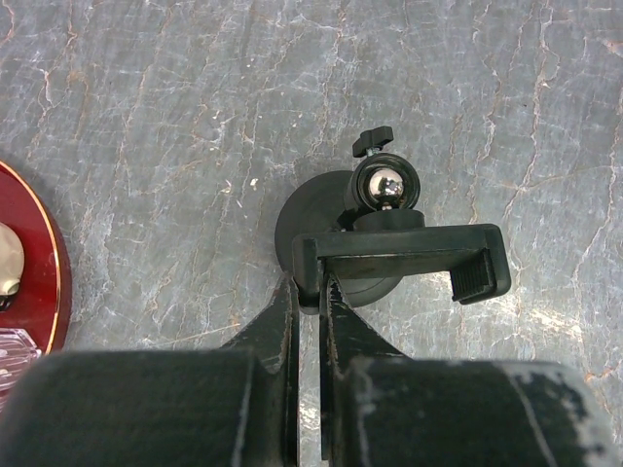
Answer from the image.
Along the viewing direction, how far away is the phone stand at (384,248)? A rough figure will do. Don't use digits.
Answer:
Thirteen centimetres
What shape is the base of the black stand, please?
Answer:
Round, like a disc.
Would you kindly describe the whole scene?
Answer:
A black stand with a clamp-like holder sits on a grey, marble-look surface with brownish veins. The dark fingers of a gripper reach in from the bottom and meet at the holder. At the left edge, part of a red dish with a gold-coloured rim holds a cream-coloured object and a clear, ridged one.
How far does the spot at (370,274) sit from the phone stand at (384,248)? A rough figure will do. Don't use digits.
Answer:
Two centimetres
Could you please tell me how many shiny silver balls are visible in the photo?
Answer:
There is one shiny silver ball.
